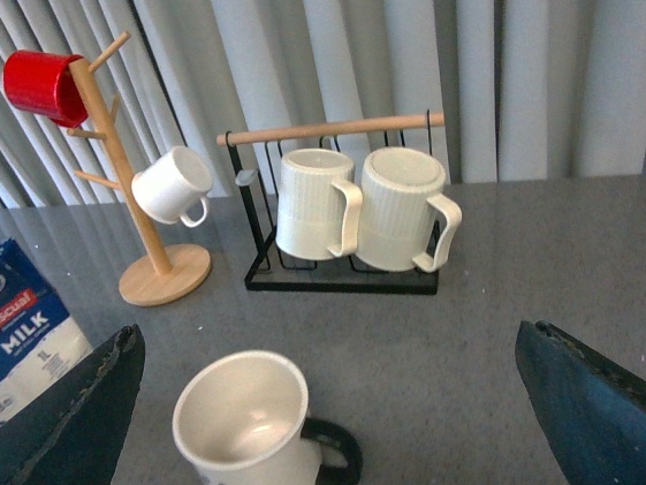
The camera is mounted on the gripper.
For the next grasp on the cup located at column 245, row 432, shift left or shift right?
left

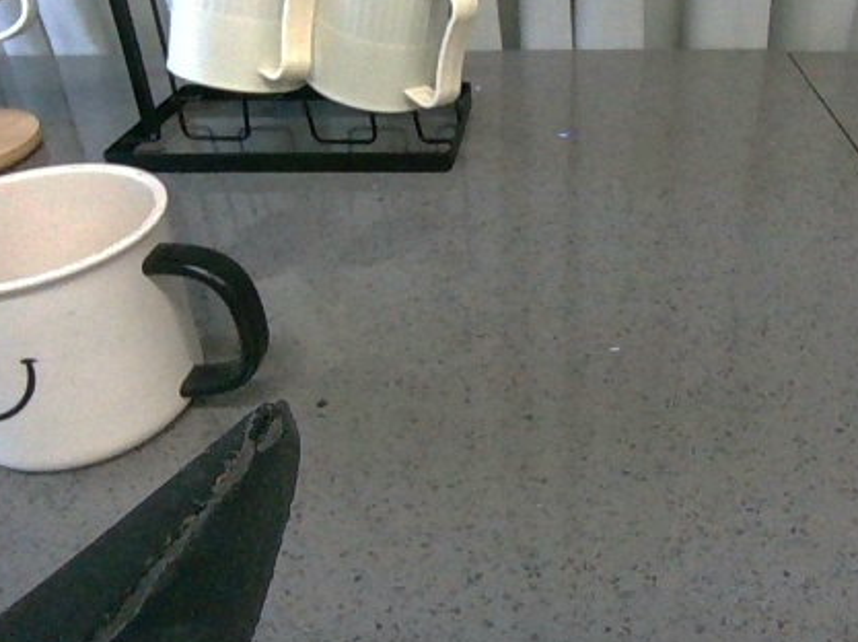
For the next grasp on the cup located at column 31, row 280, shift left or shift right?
left

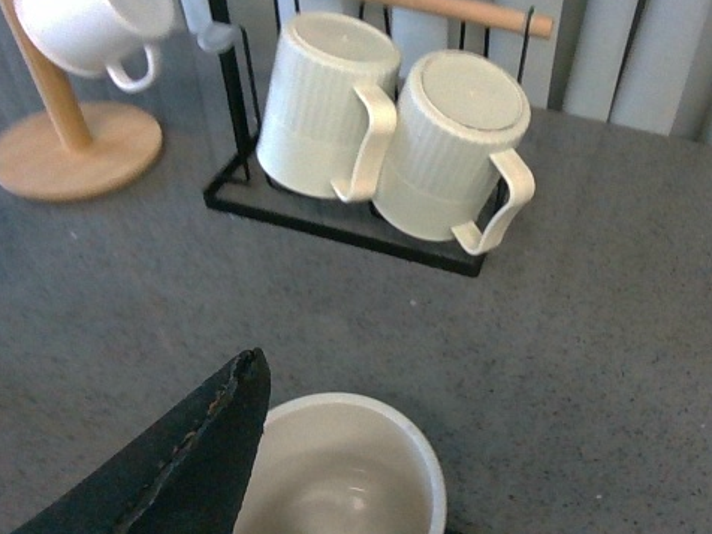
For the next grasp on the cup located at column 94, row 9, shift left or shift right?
left

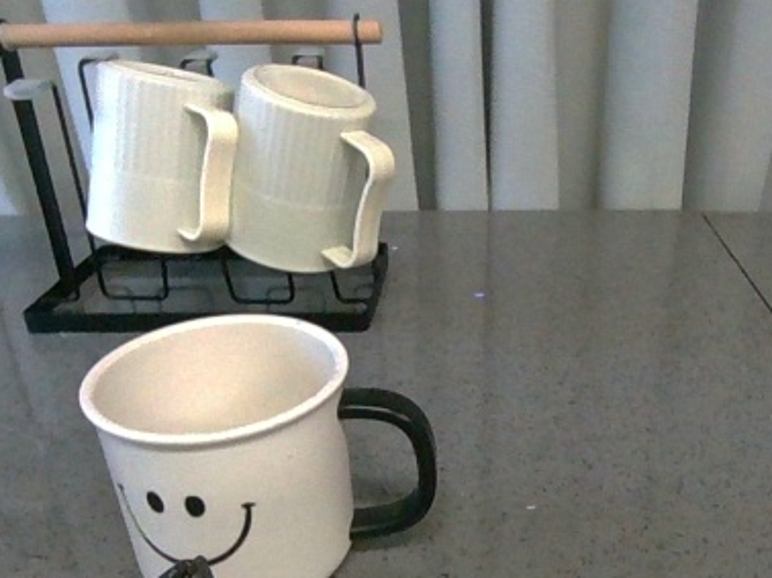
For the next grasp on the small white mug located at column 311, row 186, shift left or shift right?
left

